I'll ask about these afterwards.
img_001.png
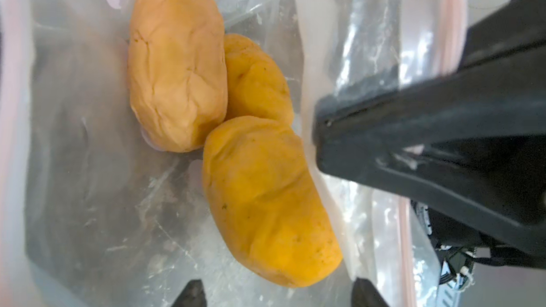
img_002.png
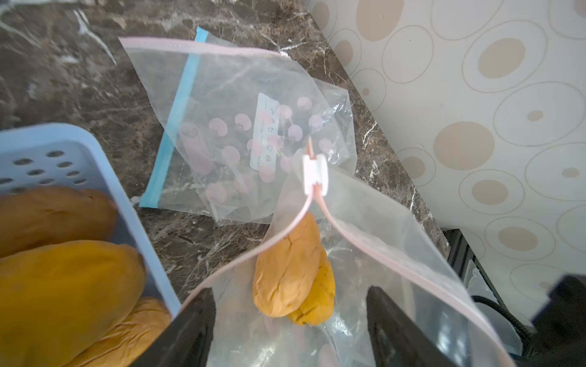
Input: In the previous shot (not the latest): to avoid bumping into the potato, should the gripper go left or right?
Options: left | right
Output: right
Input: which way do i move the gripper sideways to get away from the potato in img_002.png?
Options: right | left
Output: right
